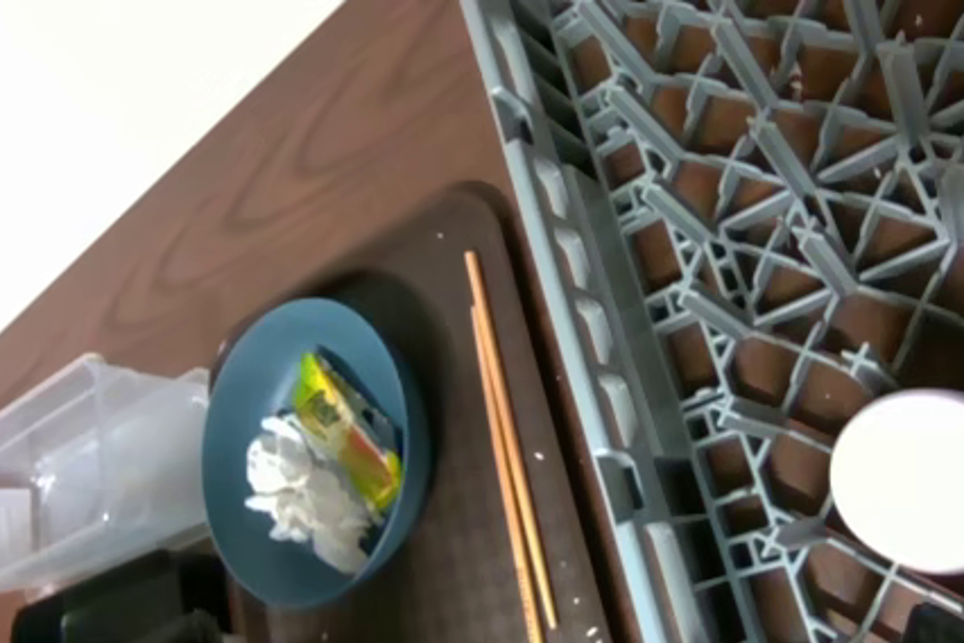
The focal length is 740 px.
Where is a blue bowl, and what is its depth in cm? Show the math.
Location: (274, 567)
Opposite edges: (316, 299), (316, 605)
Span in the image = 605 − 299 = 306 px
Physical span ≈ 20.1 cm
Distance = focal length × physical span / span in the image = 740 × 20.1 / 306 = 48.6 cm
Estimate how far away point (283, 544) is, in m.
0.522
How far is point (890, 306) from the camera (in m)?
0.339
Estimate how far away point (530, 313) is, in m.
0.452
